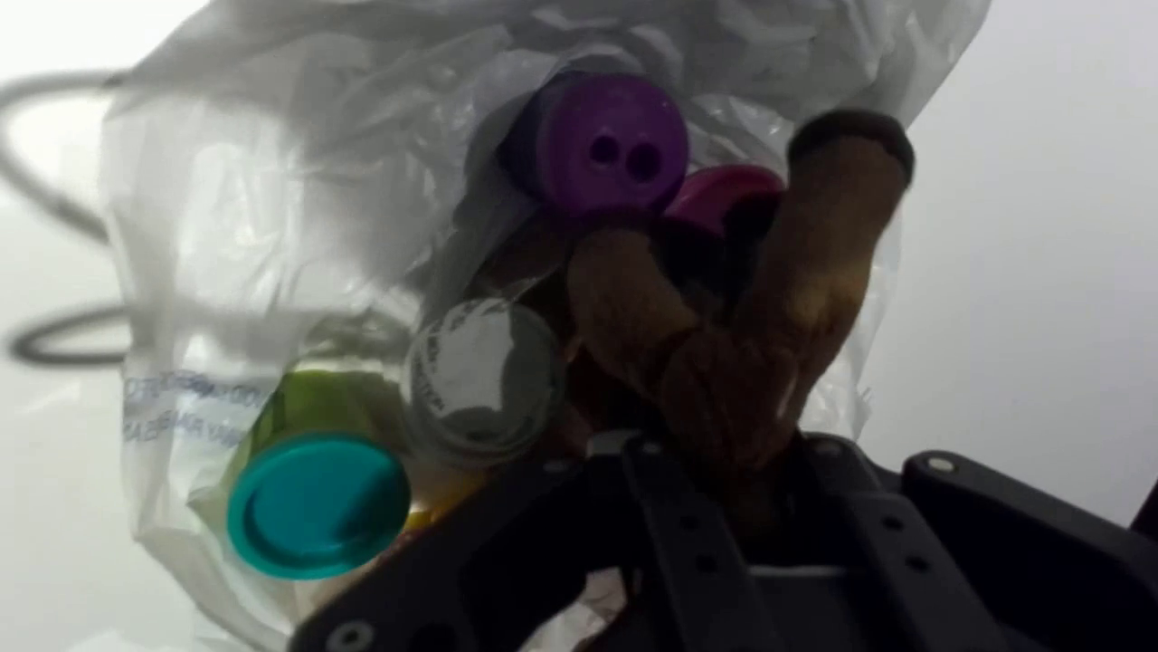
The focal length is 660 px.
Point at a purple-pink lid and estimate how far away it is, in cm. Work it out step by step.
Position in the image: (612, 134)
Endpoints: (537, 148), (687, 139)
Apparent size = sqrt((687 - 537)**2 + (148 - 139)**2) = 150 px
Real size ~ 4.4 cm
Distance from the camera = focal length * real size / apparent size = 660 * 4.4 / 150 = 19.4 cm
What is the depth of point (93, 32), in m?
0.180
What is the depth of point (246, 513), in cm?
19.0
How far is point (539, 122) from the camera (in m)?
0.197
